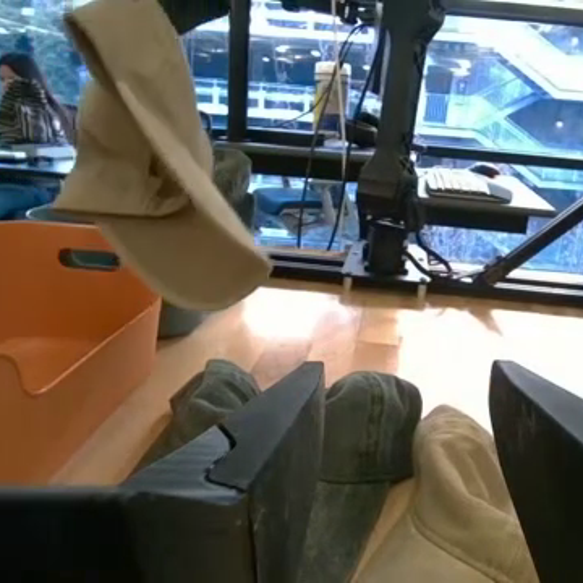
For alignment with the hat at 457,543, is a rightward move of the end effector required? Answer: yes
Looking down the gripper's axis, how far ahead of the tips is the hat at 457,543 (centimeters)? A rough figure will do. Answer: about 10 cm
